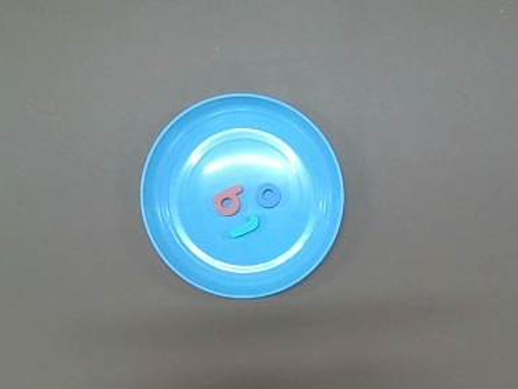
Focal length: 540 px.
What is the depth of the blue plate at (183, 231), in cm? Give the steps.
True size ≈ 19.8 cm
Opposite edges: (243, 94), (243, 298)
Size in the image = 298 − 94 = 204 px
Distance = focal length × true size ÷ size in the image = 540 × 19.8 ÷ 204 = 52.4 cm
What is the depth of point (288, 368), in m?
0.565
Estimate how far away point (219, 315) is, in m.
0.557
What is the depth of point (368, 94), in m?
0.529
